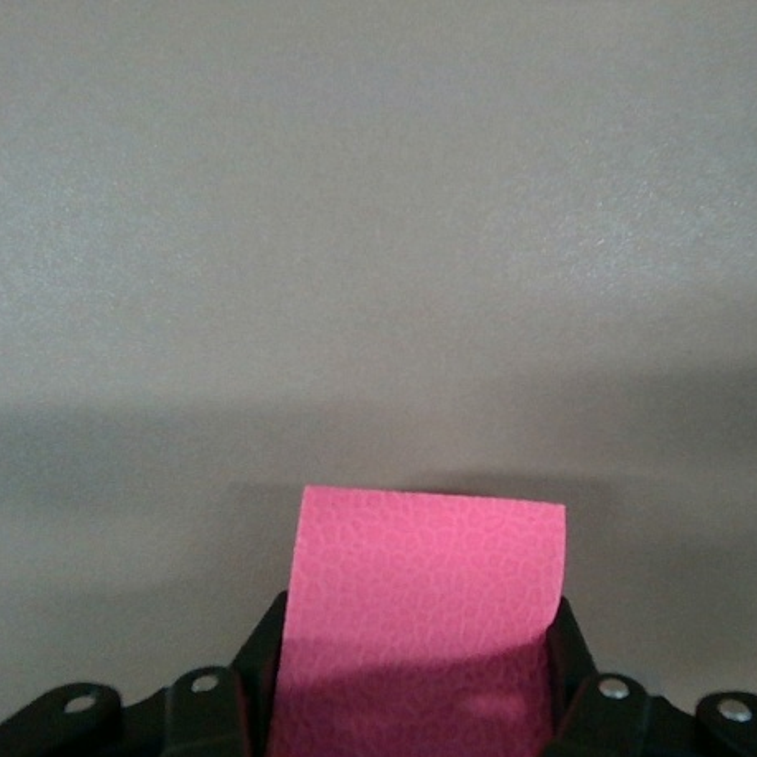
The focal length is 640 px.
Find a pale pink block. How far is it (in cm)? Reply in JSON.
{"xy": [413, 688], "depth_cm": 12.4}
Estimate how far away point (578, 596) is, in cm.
19.9
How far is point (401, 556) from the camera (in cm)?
13.2
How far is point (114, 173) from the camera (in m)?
0.178
